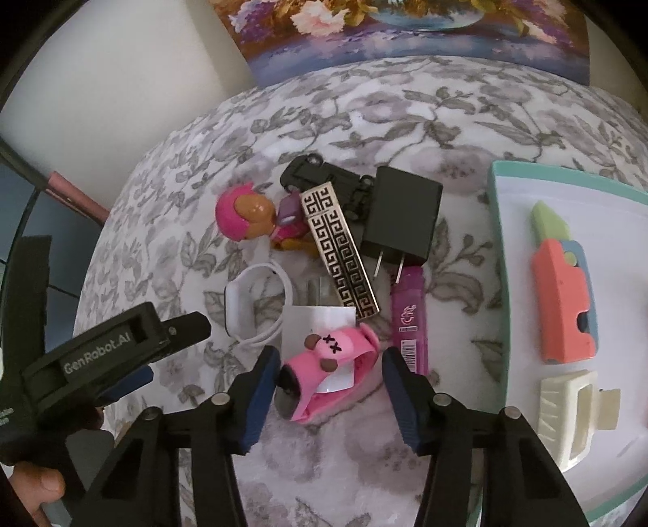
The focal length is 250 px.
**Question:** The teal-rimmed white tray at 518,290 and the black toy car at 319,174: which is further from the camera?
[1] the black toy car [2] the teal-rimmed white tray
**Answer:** 1

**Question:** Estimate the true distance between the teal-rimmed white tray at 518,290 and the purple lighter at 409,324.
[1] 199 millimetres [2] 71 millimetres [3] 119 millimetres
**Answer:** 2

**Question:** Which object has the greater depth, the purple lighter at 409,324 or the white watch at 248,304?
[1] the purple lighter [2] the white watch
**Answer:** 2

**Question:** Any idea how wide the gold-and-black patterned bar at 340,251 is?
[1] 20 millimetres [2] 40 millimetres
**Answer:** 1

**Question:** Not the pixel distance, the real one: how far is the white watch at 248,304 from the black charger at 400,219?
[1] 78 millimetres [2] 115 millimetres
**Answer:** 2

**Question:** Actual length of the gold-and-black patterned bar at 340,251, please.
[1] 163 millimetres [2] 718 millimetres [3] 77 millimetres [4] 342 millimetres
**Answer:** 3

